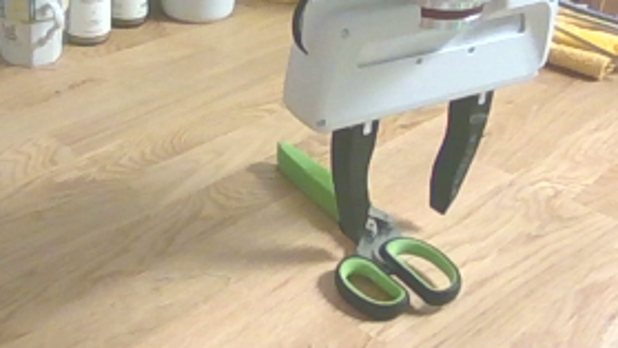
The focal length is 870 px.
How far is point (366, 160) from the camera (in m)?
0.554
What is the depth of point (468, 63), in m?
0.556
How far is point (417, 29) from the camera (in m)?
0.526
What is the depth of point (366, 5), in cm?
49.7
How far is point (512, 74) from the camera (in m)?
0.583
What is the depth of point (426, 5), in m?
0.516
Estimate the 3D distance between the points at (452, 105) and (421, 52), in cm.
8.6
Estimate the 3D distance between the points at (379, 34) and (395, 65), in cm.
2.5
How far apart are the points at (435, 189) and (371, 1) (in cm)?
19.3
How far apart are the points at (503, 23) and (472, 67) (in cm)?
3.6
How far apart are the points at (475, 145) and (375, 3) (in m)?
0.163
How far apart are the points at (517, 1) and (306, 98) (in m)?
0.152
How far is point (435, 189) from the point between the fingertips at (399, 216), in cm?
4.0
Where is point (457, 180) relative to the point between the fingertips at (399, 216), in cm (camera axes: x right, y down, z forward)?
4.0, -2.5, -0.1
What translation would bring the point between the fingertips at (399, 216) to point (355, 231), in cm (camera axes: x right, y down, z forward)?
-3.7, 0.5, -3.4
